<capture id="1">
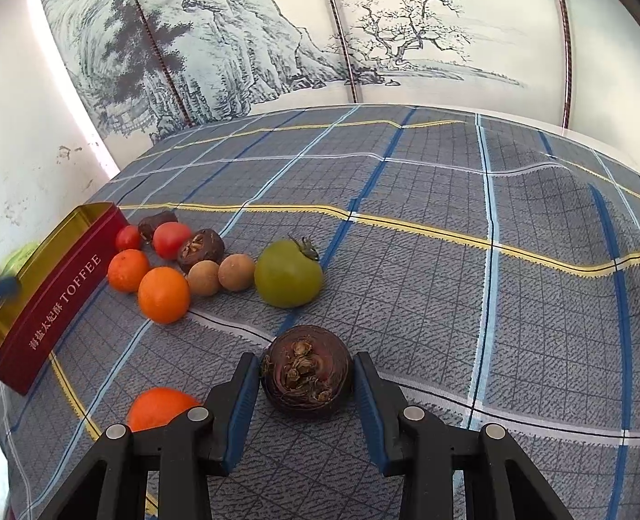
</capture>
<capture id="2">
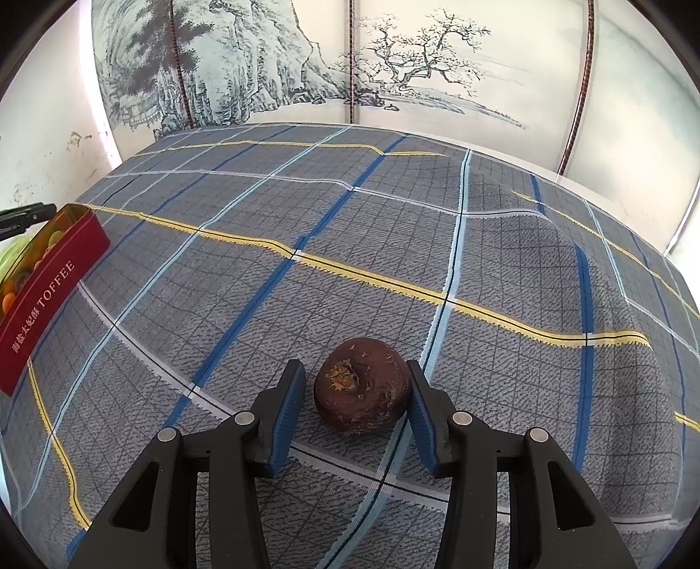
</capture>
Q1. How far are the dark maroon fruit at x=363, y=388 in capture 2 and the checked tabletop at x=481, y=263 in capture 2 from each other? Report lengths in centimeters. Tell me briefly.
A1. About 10.6 centimetres apart.

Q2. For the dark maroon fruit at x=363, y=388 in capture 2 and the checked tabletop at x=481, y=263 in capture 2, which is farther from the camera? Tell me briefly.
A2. The checked tabletop lies farther out.

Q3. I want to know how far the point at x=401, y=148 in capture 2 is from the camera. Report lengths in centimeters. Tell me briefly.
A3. About 29.8 centimetres.

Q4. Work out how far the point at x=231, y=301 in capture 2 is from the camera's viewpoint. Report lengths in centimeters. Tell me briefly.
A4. Approximately 13.7 centimetres.

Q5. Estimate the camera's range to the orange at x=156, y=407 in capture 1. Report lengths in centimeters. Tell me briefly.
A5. It's about 8.9 centimetres away.

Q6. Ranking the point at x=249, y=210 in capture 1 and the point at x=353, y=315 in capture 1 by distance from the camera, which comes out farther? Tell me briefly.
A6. The point at x=249, y=210 in capture 1 is further.

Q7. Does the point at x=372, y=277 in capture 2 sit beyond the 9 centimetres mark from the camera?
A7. yes

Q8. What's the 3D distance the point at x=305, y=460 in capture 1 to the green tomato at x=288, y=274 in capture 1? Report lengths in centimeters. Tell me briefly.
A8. Straight line: 8.8 centimetres.

